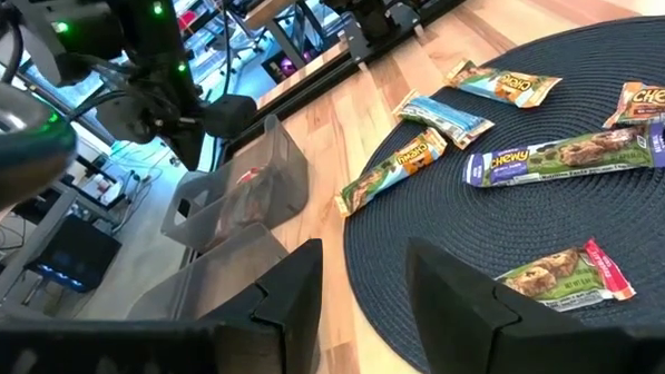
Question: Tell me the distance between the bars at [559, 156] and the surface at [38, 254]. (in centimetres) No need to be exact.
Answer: About 359 cm.

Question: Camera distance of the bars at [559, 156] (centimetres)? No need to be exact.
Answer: About 29 cm.

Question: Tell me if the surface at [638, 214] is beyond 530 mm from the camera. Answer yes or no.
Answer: No.

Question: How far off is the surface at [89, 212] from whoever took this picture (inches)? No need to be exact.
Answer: About 134 in.

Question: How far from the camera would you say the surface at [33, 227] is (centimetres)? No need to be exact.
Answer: About 313 cm.

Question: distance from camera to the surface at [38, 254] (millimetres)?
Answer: About 2808 mm.

